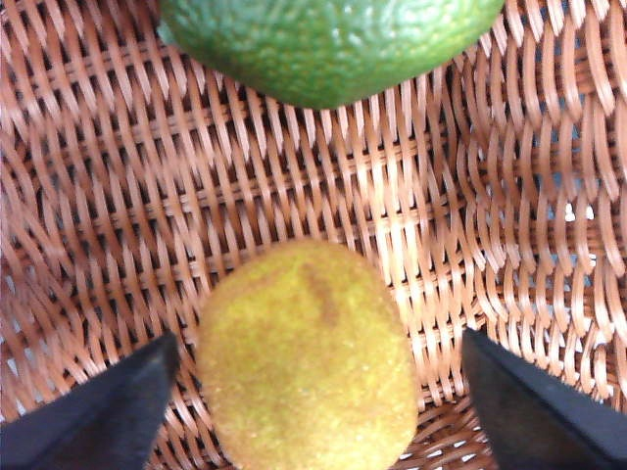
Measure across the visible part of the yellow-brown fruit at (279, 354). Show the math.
Actual size: about 5.3 cm
Edge pixels: (196, 354), (410, 354)
Size in pixels = 410 - 196 = 214 px
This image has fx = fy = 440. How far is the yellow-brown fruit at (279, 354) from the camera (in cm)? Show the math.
Depth = focal length * actual size / size in pixels = 440 * 5.3 / 214 = 10.9 cm
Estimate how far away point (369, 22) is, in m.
0.09
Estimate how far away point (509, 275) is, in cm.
14.1
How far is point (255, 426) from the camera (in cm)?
10.5
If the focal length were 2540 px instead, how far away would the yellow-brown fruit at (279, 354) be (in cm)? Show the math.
Depth = focal length * actual size / size in pixels = 2540 * 5.3 / 214 = 62.9 cm
